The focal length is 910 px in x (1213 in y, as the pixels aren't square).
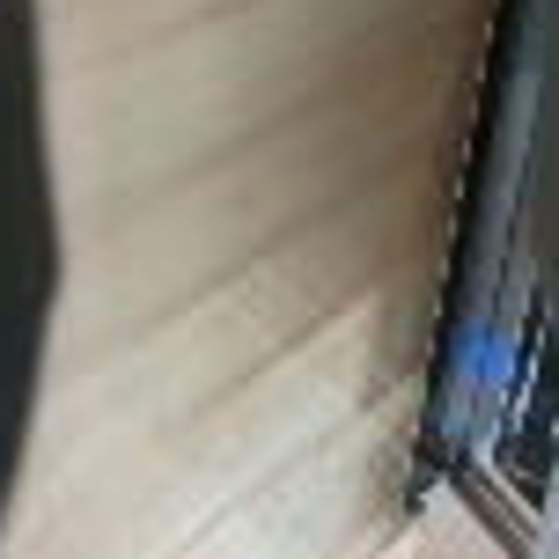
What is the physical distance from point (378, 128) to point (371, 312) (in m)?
0.04

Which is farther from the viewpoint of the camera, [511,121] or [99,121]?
[511,121]

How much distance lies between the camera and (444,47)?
0.23 meters

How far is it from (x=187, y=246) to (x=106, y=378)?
0.089ft

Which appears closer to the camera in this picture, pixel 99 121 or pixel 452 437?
pixel 99 121

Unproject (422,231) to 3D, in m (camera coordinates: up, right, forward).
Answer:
(0.010, 0.040, 0.254)

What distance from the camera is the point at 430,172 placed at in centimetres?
24.6

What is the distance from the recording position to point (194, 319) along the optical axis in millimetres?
203

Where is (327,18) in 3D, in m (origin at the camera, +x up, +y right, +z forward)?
(0.042, 0.010, 0.197)

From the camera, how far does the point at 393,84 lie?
0.22m

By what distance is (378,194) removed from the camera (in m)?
0.23

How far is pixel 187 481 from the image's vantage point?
0.23 metres

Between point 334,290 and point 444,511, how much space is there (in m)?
0.08

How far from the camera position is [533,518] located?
267 mm

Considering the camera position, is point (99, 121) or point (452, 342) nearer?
point (99, 121)

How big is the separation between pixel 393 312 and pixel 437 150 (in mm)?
37

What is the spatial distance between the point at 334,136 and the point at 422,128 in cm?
3.4

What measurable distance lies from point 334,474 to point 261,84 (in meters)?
0.12

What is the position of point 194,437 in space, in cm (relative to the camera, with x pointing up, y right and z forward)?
(-2.9, -2.1, 22.0)

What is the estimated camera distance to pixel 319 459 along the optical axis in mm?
266

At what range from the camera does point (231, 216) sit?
0.653 ft
